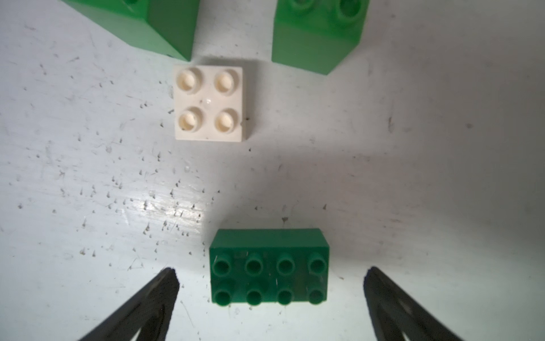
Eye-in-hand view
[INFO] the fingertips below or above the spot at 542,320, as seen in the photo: above
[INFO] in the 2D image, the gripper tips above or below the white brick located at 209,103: below
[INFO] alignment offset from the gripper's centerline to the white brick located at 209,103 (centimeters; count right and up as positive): -2.9, 7.3
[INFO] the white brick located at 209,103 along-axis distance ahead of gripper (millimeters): 29
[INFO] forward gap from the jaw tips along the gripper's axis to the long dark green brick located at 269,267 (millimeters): 6
